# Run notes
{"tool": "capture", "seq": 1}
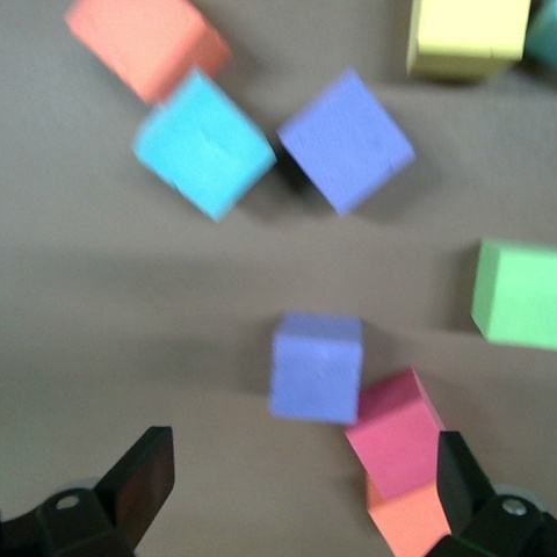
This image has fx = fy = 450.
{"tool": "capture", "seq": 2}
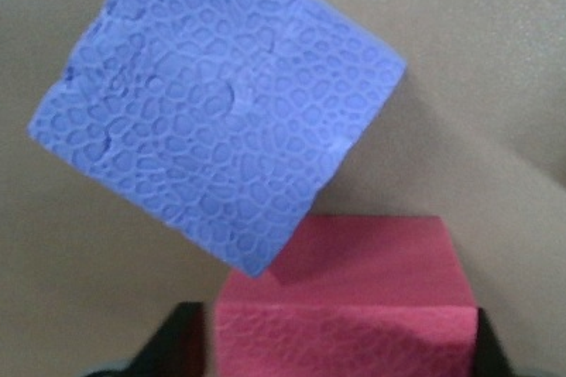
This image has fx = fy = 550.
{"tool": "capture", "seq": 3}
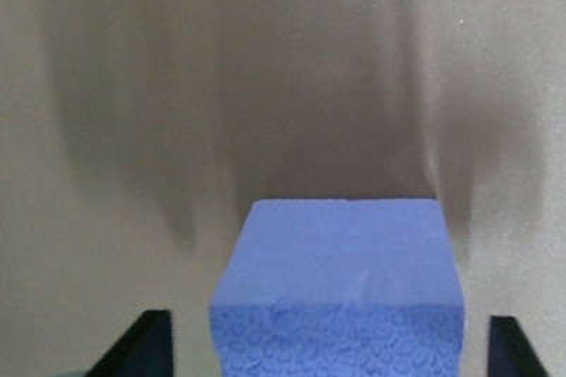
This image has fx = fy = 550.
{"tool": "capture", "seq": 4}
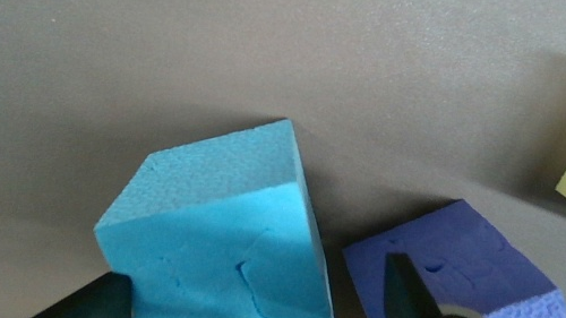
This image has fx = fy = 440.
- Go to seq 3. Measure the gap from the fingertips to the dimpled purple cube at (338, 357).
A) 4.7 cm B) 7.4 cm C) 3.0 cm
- A
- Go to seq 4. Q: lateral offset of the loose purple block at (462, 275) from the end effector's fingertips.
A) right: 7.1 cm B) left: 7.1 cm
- A
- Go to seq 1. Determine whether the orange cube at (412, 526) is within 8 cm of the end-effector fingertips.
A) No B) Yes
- A
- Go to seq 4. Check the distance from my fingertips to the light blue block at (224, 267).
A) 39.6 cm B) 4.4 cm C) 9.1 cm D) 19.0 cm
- B
